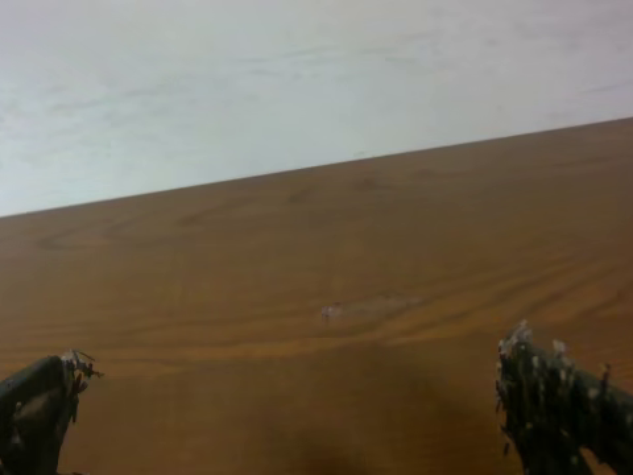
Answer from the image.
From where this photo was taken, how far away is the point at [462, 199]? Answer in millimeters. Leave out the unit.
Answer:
493
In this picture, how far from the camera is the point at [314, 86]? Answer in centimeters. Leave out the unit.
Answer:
56.0
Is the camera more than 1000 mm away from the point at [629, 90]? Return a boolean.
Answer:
false
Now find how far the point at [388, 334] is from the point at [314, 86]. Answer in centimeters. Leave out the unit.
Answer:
35.9
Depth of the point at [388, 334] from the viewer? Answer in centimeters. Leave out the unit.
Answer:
33.2
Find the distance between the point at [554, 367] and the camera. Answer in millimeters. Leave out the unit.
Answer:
82
